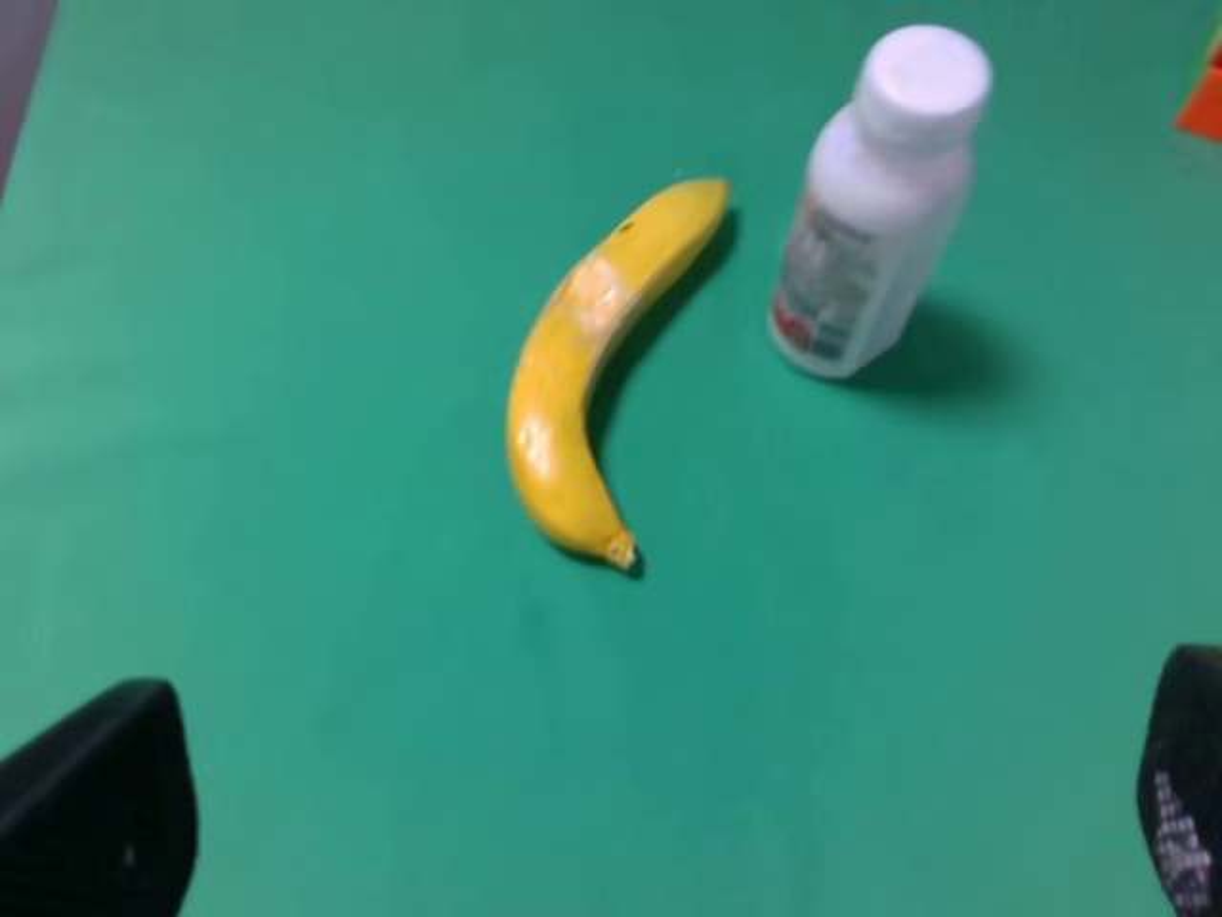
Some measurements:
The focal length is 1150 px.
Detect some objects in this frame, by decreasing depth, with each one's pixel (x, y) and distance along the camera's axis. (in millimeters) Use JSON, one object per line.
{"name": "yellow banana", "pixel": [558, 480], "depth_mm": 431}
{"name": "white plastic bottle", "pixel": [888, 180], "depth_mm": 387}

